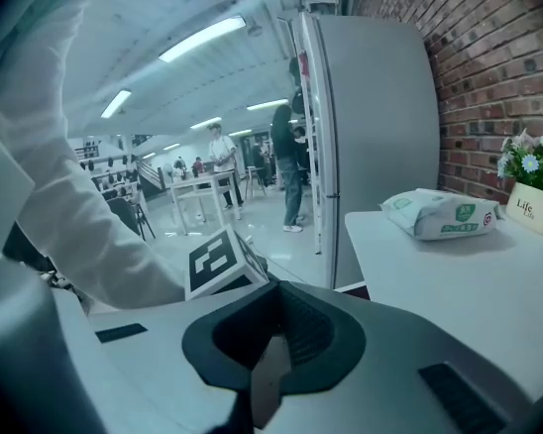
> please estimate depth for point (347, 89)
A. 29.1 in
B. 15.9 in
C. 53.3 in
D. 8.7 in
B
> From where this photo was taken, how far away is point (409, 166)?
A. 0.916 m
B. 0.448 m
B
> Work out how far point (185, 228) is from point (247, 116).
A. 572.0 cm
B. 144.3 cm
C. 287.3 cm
C
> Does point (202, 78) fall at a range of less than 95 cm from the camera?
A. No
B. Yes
A
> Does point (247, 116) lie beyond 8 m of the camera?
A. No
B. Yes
A
